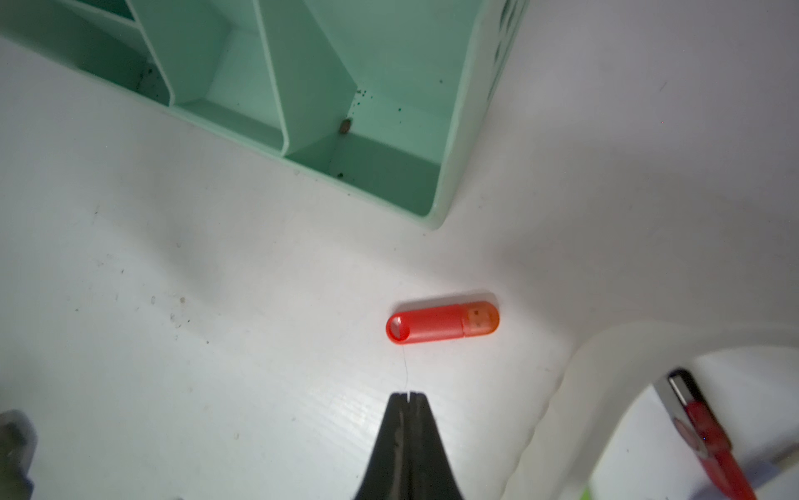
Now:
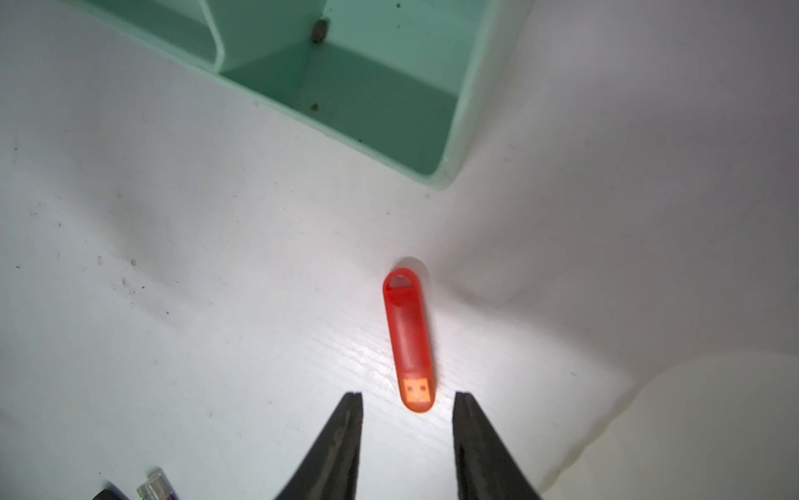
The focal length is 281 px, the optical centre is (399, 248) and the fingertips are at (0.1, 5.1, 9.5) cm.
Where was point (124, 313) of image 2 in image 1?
[168, 345]
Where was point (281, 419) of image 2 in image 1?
[303, 435]
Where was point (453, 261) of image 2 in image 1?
[446, 284]
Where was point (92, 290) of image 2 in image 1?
[142, 326]
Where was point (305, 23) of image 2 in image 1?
[336, 122]
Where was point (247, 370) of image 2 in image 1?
[275, 389]
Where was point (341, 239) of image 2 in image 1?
[359, 271]
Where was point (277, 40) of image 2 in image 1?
[318, 134]
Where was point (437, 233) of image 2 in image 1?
[432, 263]
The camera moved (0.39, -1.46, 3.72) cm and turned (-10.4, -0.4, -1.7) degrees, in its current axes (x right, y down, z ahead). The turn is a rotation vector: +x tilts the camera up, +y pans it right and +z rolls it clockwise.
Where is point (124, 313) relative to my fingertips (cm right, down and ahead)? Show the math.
In image 1: (168, 345)
Lens distortion: small
Without the rotation = (168, 345) rotated by (10.4, 0.4, 1.7) degrees = (179, 284)
Disparity in x = 179 − 124 = 55 px
Pixels from centre = 179 − 399 = -220 px
Depth = (focal length × move right − pixels from centre × move ahead) / disparity = (281 × 0.39 − (-220) × 3.72) / 55 = (109.59 − (-818.4)) / 55 = 927.99 / 55 = 16.9 cm
Right of the camera ≈ -16.7 cm
Down from the camera ≈ 3.6 cm
Offset = (right, down, depth) − fingertips = (-16.7, 3.6, 16.9) − (0.1, 5.1, 9.5) = (-16.8, -1.5, 7.4) cm
Between the fingers? no
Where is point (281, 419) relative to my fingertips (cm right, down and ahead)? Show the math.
In image 1: (303, 435)
Lens distortion: small
Without the rotation = (303, 435) rotated by (10.4, 0.4, 1.7) degrees = (310, 366)
Disparity in y = 366 − 419 = -53 px
Pixels from centre = 366 − 248 = 118 px
Depth = (focal length × move down − pixels from centre × move ahead) / disparity = (281 × (-1.46) − 118 × 3.72) / (-53) = (-410.26 − 438.96) / (-53) = -849.22 / (-53) = 16.0 cm
Right of the camera ≈ -6.8 cm
Down from the camera ≈ 9.1 cm
Offset = (right, down, depth) − fingertips = (-6.8, 9.1, 16.0) − (0.1, 5.1, 9.5) = (-6.9, 4.0, 6.5) cm
Between the fingers? no
